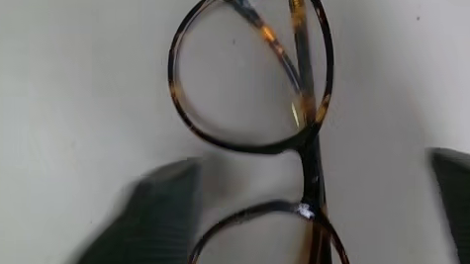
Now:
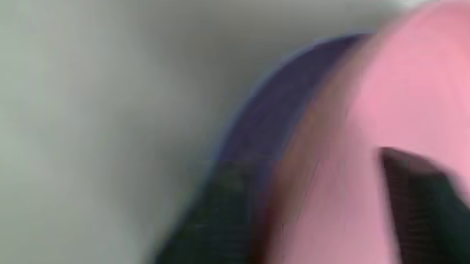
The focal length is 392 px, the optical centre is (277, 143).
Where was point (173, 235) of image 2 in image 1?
on the gripper
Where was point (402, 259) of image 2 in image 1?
on the gripper
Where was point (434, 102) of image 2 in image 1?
out of view
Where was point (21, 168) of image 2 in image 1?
out of view
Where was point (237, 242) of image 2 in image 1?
on the gripper
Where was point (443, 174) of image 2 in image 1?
on the gripper
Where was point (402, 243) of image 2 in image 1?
on the gripper
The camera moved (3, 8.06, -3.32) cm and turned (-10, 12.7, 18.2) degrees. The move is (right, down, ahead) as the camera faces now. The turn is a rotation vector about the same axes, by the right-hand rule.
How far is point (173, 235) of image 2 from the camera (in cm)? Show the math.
Same point in image 1: it moves with the camera, so can't triangulate
Depth by eye: about 6.8 cm
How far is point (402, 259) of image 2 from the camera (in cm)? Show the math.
Same point in image 1: it moves with the camera, so can't triangulate
Depth by eye: about 8.3 cm
